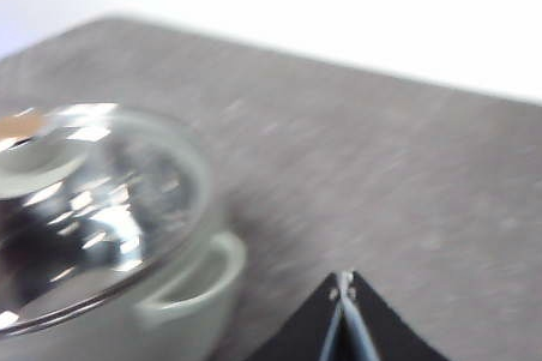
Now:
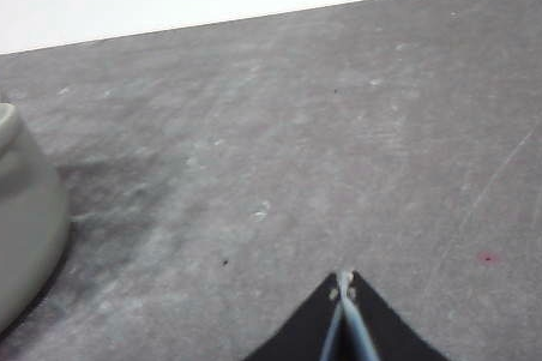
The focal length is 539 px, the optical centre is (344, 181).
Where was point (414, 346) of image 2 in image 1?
on the gripper
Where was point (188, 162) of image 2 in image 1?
[330, 252]
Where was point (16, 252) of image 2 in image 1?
[201, 340]
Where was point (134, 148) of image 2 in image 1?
[286, 212]
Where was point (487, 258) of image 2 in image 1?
out of view
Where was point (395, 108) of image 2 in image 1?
[521, 268]
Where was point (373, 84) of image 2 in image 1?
[507, 226]
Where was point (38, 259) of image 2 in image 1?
[212, 341]
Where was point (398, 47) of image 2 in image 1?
[540, 184]
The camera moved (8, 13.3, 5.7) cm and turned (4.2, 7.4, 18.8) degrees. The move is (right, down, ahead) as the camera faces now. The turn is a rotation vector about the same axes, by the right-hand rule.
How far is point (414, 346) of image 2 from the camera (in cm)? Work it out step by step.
Same point in image 1: it moves with the camera, so can't triangulate
Depth by eye ≈ 9.2 cm
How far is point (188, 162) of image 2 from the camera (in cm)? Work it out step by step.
Same point in image 1: (330, 252)
Lens distortion: small
Corrected for the turn = (330, 252) rotated by (-4.2, -7.4, -18.8) degrees = (291, 305)
Disparity in y = 305 − 162 = 143 px
Pixels from centre = 305 − 181 = 124 px
Depth = (focal length × move down − pixels from centre × move ahead) ÷ disparity = (539 × 13.3 − 124 × 5.7) ÷ 143 = (7168.7 − 706.8) ÷ 143 = 6461.9 ÷ 143 = 45.2 cm
